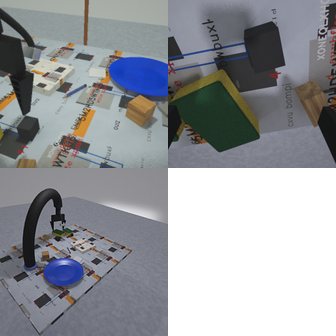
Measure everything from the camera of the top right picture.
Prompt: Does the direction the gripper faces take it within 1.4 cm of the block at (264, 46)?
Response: No.

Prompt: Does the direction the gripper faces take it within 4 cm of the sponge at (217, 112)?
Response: No.

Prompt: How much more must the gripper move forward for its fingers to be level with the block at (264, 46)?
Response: Roughly 6.3 cm ahead of the tips.

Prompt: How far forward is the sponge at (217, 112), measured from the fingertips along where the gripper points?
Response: Estimated 6.6 cm.

